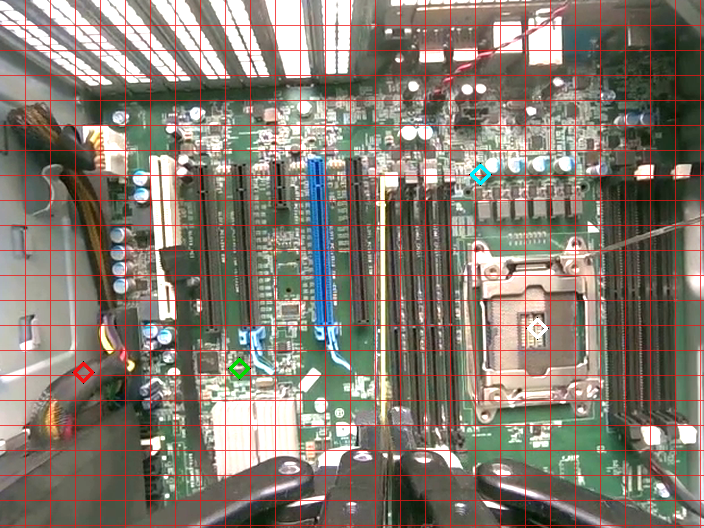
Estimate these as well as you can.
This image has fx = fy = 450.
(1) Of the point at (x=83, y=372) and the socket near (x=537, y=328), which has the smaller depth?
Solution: point at (x=83, y=372)
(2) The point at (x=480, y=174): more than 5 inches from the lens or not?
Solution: yes
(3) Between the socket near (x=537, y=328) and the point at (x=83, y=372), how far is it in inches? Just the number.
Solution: 9
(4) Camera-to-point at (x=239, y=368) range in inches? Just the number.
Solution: 10
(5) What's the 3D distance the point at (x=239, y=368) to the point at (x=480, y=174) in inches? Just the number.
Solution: 7
